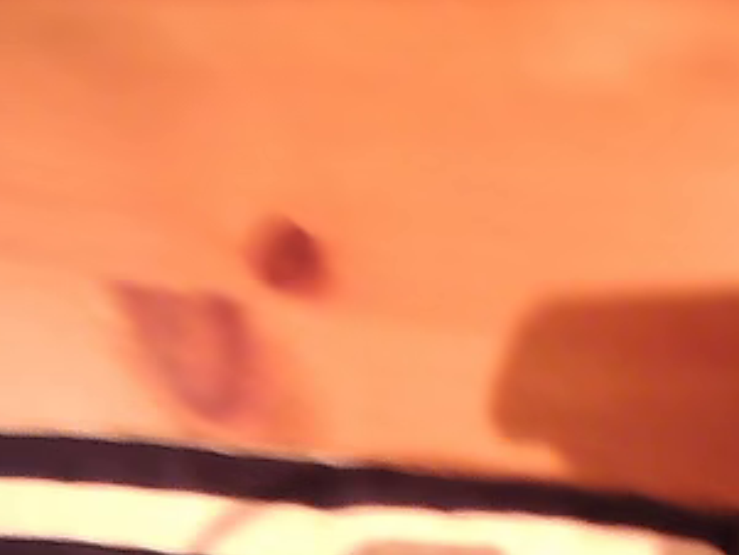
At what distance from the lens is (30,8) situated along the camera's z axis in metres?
0.277

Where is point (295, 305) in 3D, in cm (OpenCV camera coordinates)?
(-1.4, 0.6, 22.3)

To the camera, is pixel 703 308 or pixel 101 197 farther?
pixel 101 197

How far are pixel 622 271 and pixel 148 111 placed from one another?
0.114m

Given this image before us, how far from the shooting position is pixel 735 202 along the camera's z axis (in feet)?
0.617

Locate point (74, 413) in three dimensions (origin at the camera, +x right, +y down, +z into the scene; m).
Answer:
(-0.061, 0.029, 0.241)

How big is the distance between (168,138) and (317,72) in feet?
0.121

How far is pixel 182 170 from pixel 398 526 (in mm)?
93

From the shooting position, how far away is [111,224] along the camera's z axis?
24.9cm

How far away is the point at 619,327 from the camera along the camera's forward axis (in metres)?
0.191

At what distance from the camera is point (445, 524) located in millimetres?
194

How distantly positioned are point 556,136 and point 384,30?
4.5 centimetres

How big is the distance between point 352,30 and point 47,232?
8.1 cm

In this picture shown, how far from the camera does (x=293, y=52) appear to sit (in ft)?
0.785

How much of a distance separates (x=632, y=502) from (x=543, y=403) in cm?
2.4

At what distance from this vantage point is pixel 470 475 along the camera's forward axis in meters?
0.196

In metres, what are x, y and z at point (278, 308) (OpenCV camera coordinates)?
(-0.018, 0.006, 0.225)

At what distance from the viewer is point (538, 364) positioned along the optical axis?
19.7 cm

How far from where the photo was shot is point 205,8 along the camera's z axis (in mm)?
253
